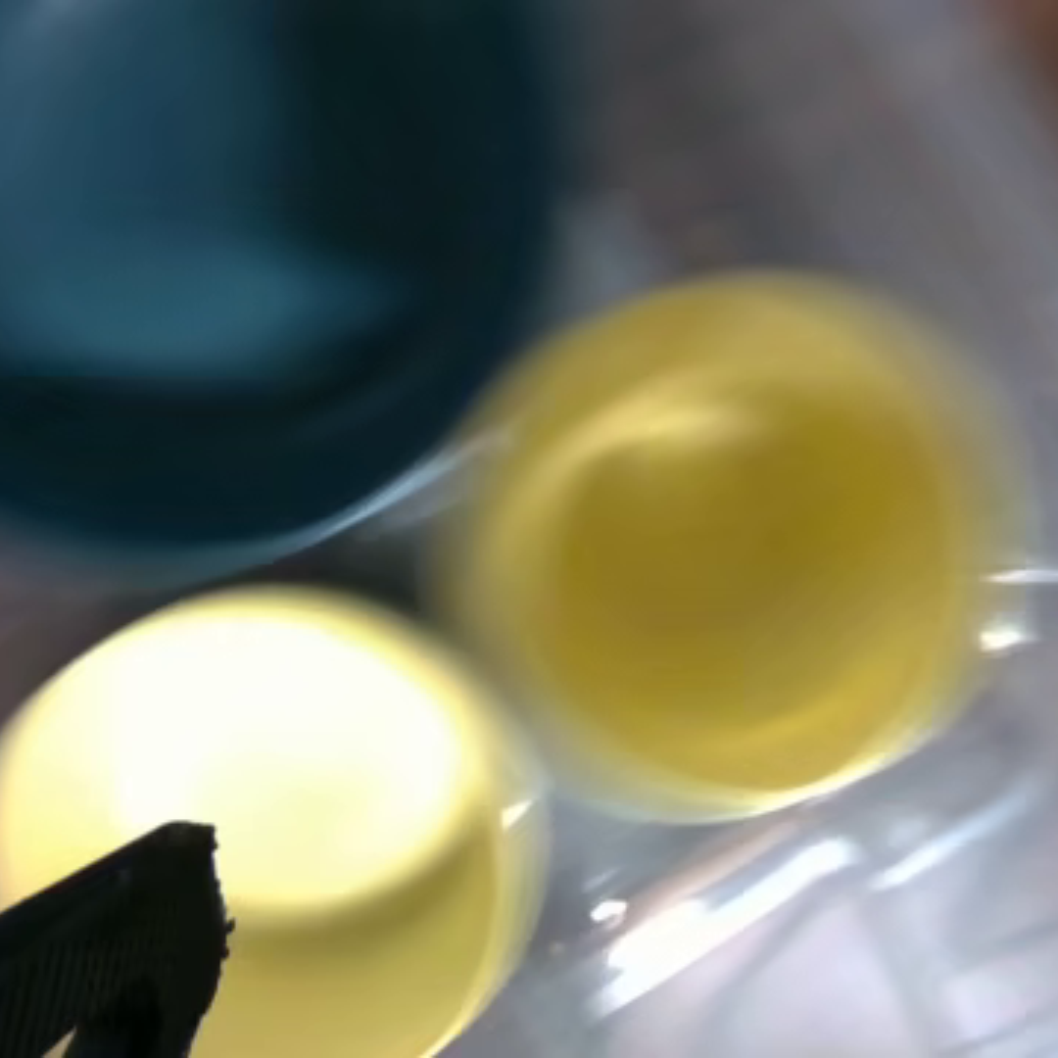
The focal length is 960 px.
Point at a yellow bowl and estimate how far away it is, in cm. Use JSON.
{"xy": [274, 718], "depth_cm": 25.5}
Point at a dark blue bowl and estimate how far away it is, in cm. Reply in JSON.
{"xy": [136, 233], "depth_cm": 24.1}
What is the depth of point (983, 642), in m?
0.29
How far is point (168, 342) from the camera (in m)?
0.24
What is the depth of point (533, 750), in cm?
28.4
